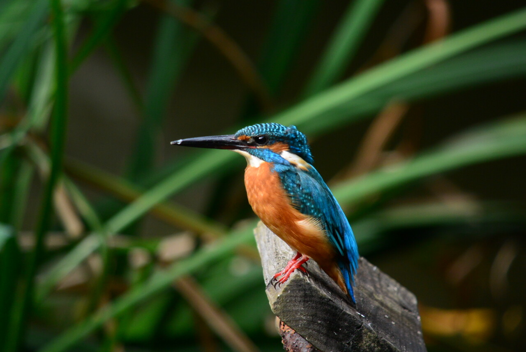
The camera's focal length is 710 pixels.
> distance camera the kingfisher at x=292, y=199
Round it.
42cm.
